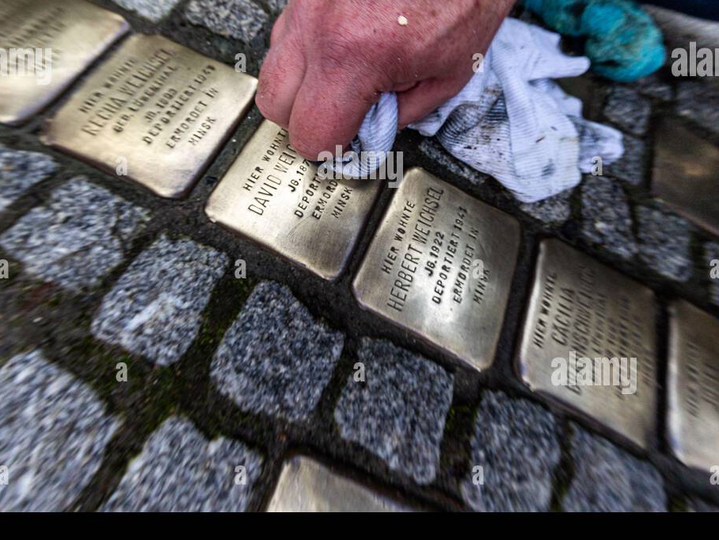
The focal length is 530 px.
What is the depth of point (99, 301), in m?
0.23
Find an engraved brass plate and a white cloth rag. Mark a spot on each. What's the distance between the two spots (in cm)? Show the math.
Engraved brass plate: at (5, 47), depth ≈ 27.1 cm
White cloth rag: at (505, 120), depth ≈ 31.5 cm
Difference across the image ≈ 27.1 cm
Depth difference = 31.5 - 27.1 = 4.4 cm
Total distance = sqrt(difference across the image^2 + depth difference^2) = sqrt(27.1^2 + 4.4^2) = 27.5 cm
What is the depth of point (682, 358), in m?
0.27
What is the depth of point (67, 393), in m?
0.21
